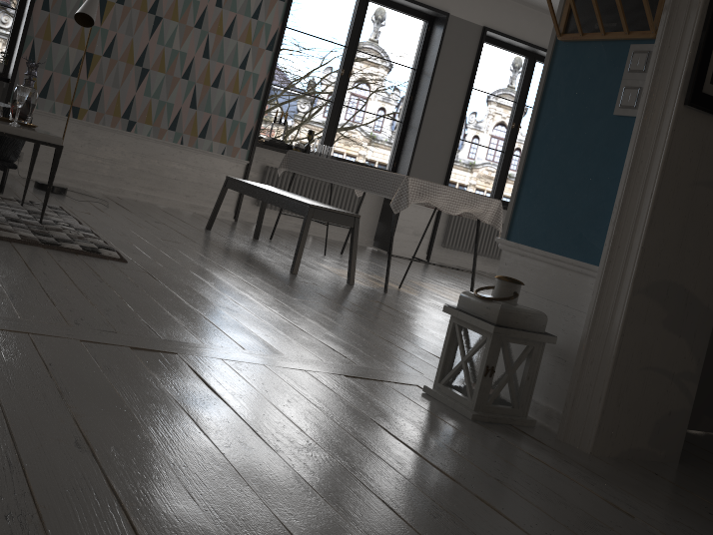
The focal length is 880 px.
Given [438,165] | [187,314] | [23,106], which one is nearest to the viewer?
[187,314]

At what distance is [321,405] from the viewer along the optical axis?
2711mm

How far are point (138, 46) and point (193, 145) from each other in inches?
41.2

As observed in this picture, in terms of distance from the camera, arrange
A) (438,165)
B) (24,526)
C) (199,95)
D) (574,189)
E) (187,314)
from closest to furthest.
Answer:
1. (24,526)
2. (574,189)
3. (187,314)
4. (199,95)
5. (438,165)

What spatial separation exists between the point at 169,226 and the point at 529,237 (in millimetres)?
3722

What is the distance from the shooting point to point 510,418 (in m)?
3.12

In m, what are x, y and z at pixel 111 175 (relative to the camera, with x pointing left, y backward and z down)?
(2.21, -7.83, -0.83)

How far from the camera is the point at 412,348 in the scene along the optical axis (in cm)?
409

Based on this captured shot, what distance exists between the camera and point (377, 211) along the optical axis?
31.5 ft

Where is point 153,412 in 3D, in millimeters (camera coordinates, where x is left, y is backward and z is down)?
(505, -2220, 358)

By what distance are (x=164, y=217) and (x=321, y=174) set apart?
1.36 m

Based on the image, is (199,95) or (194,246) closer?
(194,246)

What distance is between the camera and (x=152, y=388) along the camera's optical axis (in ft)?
7.93

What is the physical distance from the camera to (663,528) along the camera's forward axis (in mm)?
2422

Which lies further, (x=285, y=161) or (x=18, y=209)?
(x=285, y=161)

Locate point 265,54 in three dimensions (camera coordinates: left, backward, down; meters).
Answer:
(0.88, -8.30, -2.04)

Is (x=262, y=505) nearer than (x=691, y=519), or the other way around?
(x=262, y=505)

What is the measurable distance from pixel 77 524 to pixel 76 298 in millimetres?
1830

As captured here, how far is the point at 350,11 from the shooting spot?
42.4 meters

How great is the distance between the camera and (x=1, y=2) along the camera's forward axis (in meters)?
34.7

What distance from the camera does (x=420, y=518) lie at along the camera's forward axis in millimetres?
2020

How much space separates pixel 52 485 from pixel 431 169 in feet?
26.5

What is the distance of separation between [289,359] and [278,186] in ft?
19.0
